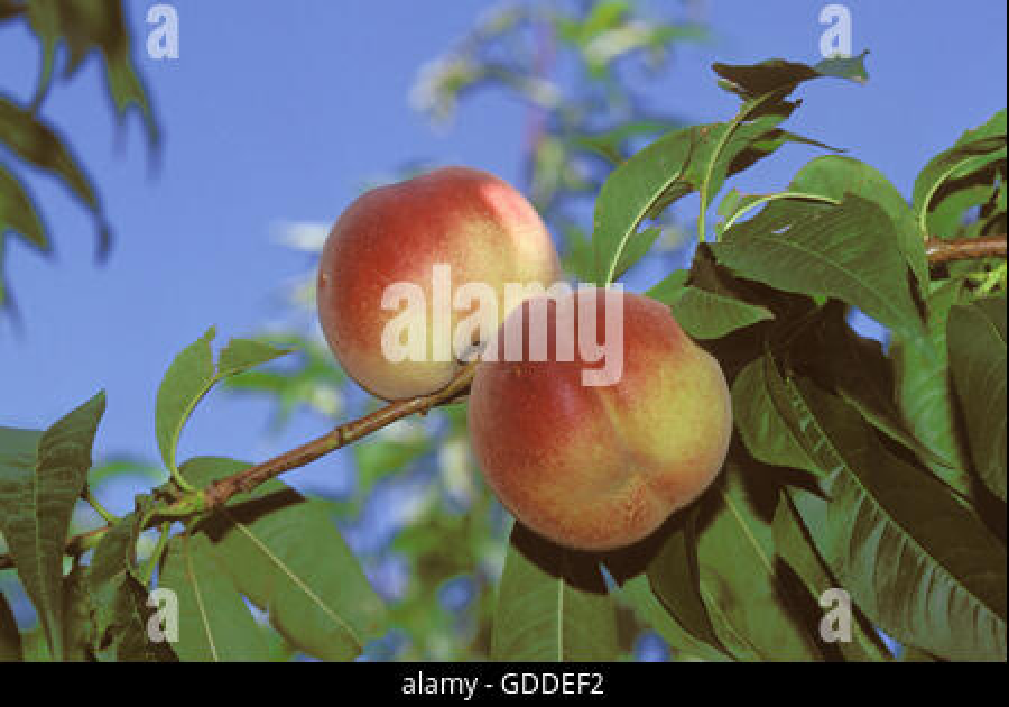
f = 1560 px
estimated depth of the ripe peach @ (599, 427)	0.430 m
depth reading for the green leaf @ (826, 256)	0.384 m
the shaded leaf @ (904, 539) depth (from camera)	0.414 m
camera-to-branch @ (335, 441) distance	0.454 m
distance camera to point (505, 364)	0.440 m
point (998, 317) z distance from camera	0.395 m
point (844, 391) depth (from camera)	0.436 m
